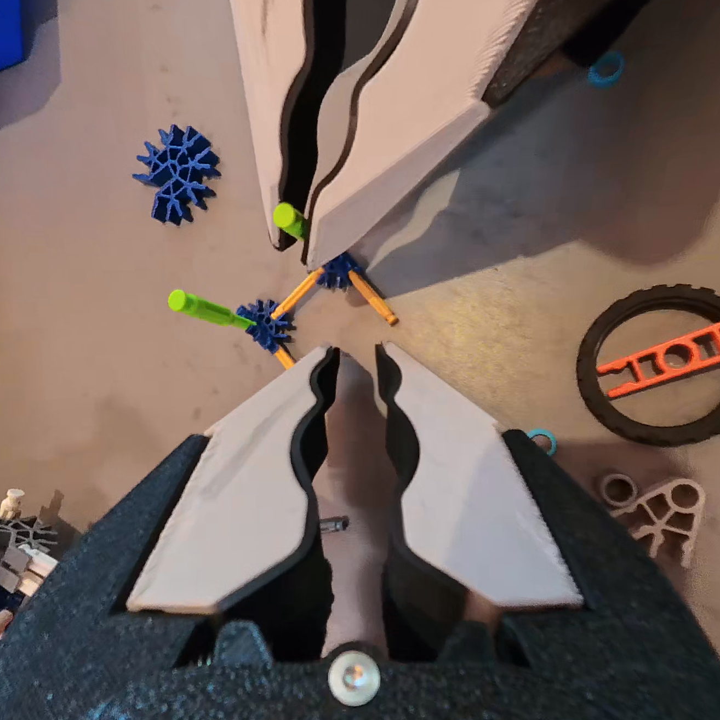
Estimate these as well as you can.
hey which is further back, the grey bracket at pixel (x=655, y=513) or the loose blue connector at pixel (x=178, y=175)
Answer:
loose blue connector
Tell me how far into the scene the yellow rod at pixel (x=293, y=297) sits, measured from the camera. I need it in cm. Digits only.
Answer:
16.0
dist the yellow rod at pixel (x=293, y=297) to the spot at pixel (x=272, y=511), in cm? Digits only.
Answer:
9.8
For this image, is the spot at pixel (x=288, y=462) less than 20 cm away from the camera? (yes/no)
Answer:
yes
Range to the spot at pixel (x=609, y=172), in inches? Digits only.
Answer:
5.4
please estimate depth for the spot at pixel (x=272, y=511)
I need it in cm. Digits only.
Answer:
7.5
